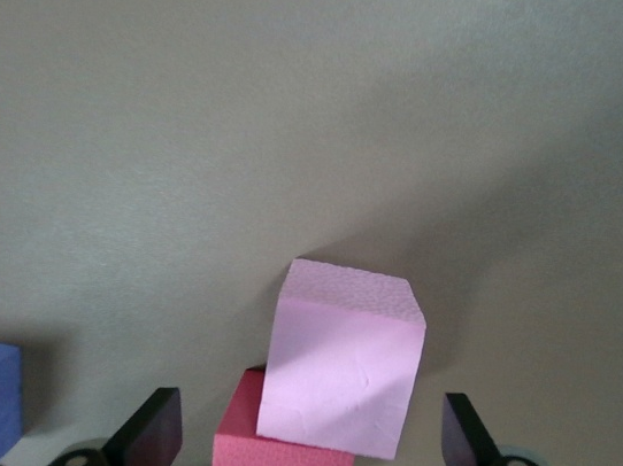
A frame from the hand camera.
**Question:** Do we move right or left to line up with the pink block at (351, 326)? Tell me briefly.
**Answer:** Should be right.

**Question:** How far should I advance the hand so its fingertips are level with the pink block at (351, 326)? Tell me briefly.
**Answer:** Roughly 12 mm.

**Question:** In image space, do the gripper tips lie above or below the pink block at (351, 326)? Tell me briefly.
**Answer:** The gripper tips appear below the pink block at (351, 326) in the image.

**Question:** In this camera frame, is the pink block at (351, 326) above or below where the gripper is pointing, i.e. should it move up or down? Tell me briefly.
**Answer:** Shift up.

